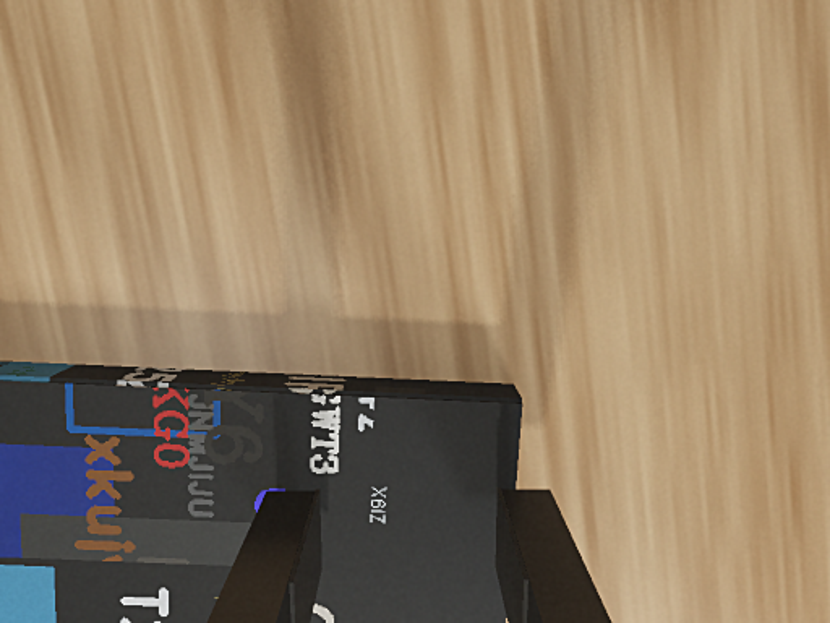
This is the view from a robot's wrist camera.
[request] Please estimate how far the book lies ahead of the gripper tips along its pointing axis. Answer in a sentence.
[reply] Along the tool axis, the book sits beyond the tool tip by 0.009m.
[request] What's the sideways correction so the jaws line up with the book? Answer in a sentence.
[reply] The TCP must translate sideways to align with the book, by 0.050m to the left.
[request] How far do I need to slide sideways to line up with point (530, 289)? Answer in a sentence.
[reply] The side offset from the fingertips to point (530, 289) works out to 0.030m to the right.
[request] Is point (800, 323) sitting left or right of the fingertips? Answer in a sentence.
[reply] In the photo, point (800, 323) is found to the right of the gripper.
[request] Would the gripper still be short of point (349, 10) after advancing 0.01m in the direction it points? (Y/N)
[reply] Y
[request] Would moving the gripper 0.06m in its pointing direction leave it still before point (800, 323)? (Y/N)
[reply] N
[request] Project the fingertip-to-point (530, 289) vector onto the approach axis: how long is it? Answer in a sentence.
[reply] The gripper's remaining advance to be level with point (530, 289) is 0.025m.
